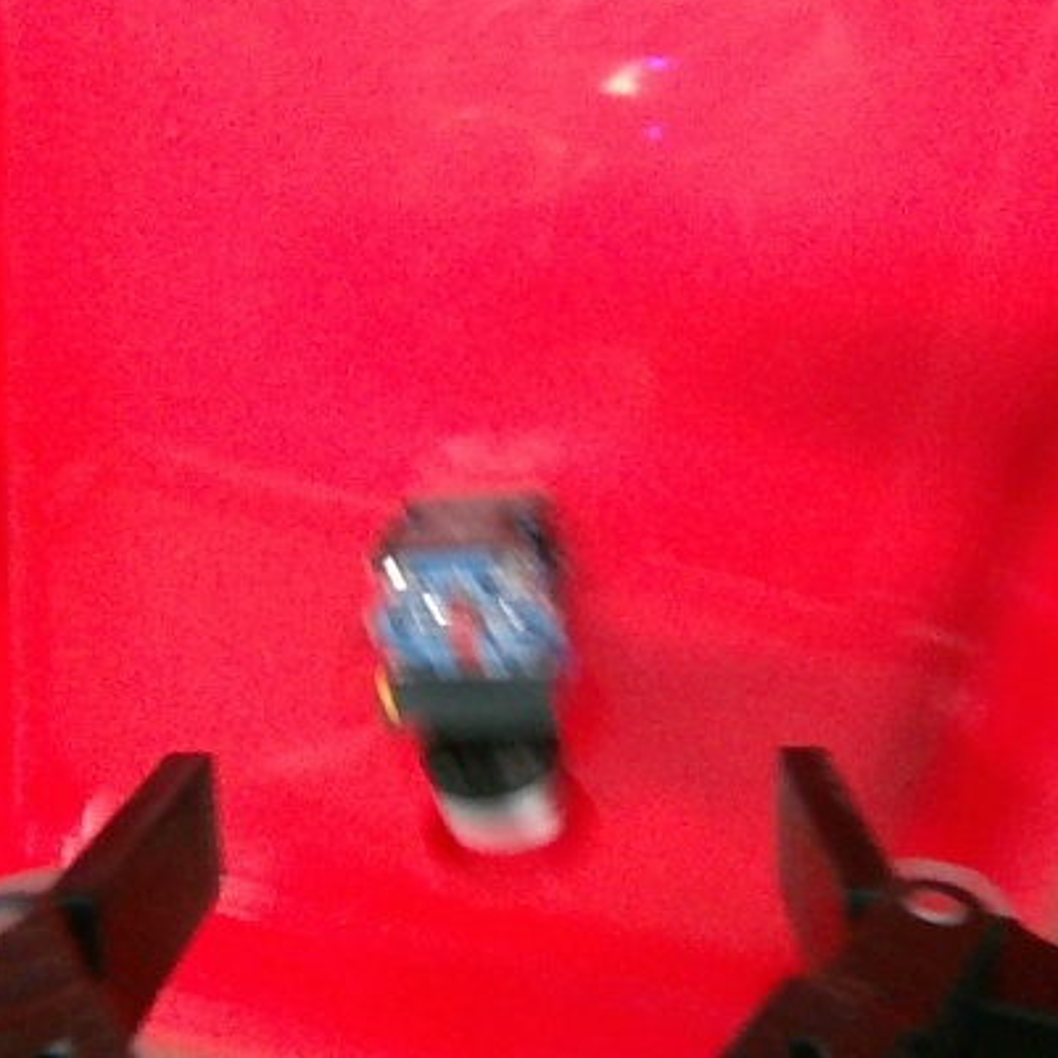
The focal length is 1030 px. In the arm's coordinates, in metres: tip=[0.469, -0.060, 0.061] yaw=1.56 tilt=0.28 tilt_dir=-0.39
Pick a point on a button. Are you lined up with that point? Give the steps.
Button: at (468, 639)
Where the gripper would land: (532, 684)
Offset right in the picture ≈ -0.012 m
Offset up in the picture ≈ 0.011 m
Picture right, in the arm's axes = (cos(yaw), sin(yaw)) = (cos(1.56), sin(1.56)) = (0.011, 1.000)
Picture up, in the arm's axes = (-sin(yaw), cos(yaw)) = (-1.000, 0.011)
Move = offset right · picture right + offset up · picture up = -0.012 · (0.011, 1.000) + 0.011 · (-1.000, 0.011) = (-0.011, -0.012) m
Target = tip + move = (0.469, -0.060) + (-0.011, -0.012) = (0.458, -0.072) m
Length of the move = √((-0.011)² + (-0.012)²) = 0.016 m
Lined up (within 0.02 m)? 0.016 < 0.02, so yes
